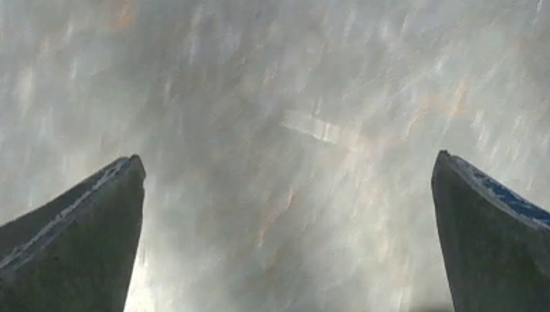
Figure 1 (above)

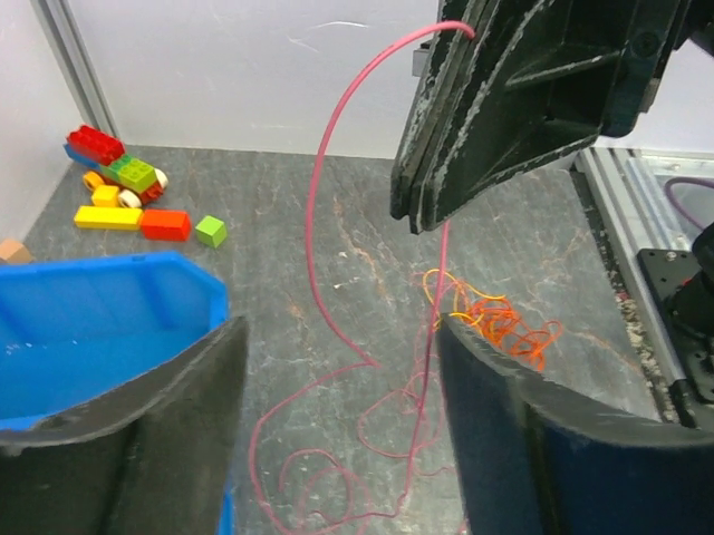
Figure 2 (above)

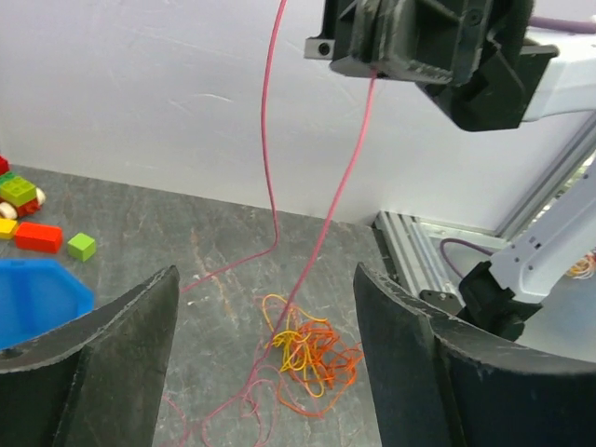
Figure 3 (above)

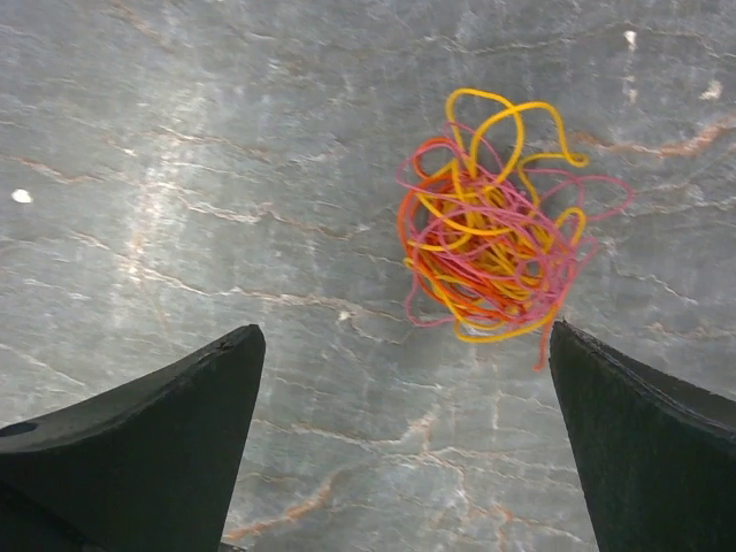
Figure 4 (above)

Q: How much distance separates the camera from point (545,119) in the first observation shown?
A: approximately 474 mm
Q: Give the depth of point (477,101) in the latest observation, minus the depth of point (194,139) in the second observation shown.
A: -512 mm
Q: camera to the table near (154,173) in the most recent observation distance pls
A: approximately 238 mm
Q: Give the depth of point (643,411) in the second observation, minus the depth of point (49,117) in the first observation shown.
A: 76 mm
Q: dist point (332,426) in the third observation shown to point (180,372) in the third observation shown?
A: approximately 188 mm
